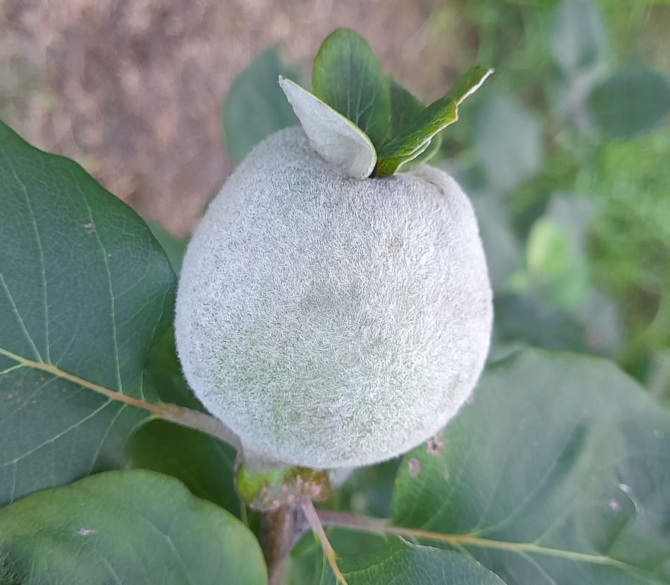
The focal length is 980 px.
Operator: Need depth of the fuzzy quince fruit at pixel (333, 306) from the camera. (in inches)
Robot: 5.3 in
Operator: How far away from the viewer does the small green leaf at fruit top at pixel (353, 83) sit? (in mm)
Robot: 144 mm
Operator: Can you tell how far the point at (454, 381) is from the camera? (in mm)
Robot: 142 mm
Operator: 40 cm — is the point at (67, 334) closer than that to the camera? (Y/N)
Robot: Y
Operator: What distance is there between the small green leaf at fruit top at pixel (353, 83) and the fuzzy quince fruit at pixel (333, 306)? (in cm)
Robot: 3.4 cm
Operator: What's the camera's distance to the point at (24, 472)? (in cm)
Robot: 15.6 cm
